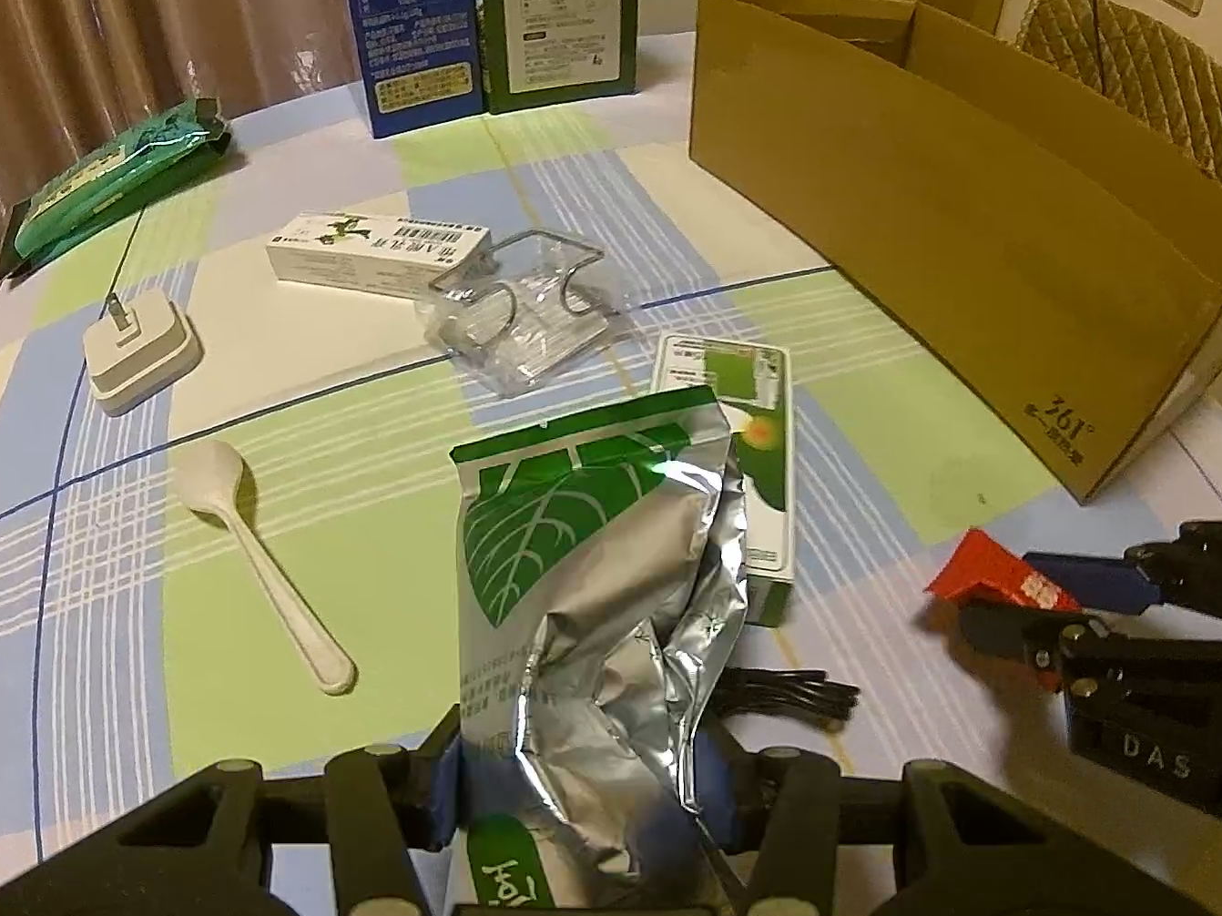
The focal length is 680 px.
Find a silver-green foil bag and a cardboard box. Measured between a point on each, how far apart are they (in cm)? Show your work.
Silver-green foil bag: at (603, 594), depth ≈ 11.9 cm
Cardboard box: at (1053, 249), depth ≈ 19.1 cm
Offset in the image plane ≈ 21.4 cm
Depth offset = 19.1 - 11.9 = 7.2 cm
Straight-line distance = √(offset in the image plane² + depth offset²) = √(21.4² + 7.2²) = 22.6 cm
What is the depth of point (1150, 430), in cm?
20.5
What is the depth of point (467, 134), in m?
0.40
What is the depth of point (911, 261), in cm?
26.1
